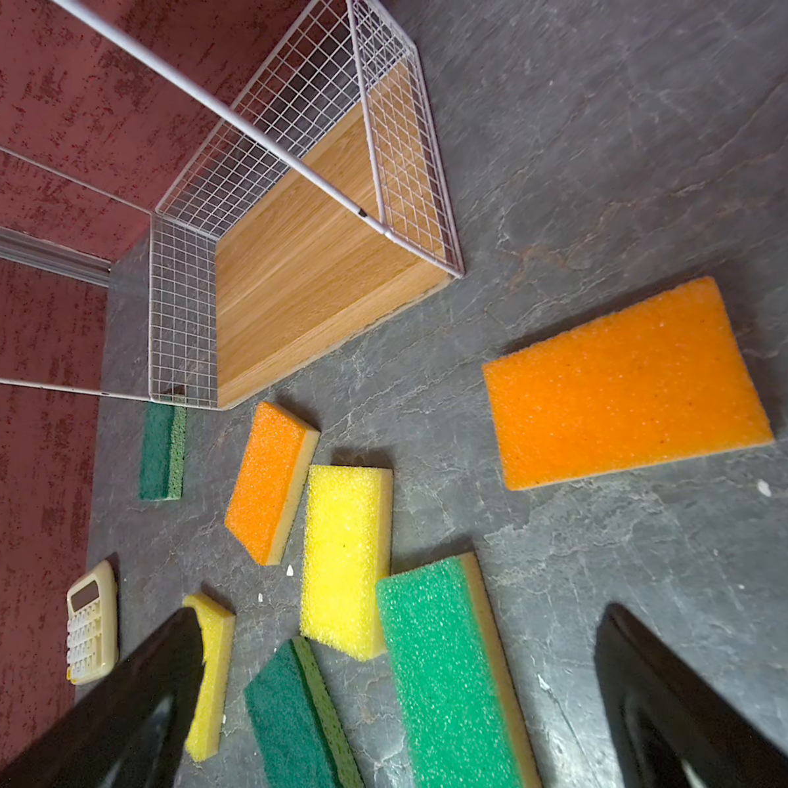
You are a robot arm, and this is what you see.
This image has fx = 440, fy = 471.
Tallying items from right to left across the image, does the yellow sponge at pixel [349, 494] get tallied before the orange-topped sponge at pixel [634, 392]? no
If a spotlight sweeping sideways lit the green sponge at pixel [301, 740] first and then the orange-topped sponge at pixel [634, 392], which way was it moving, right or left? right
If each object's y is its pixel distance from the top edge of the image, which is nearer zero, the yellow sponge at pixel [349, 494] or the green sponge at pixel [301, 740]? the yellow sponge
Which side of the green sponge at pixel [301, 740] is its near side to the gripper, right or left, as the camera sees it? right
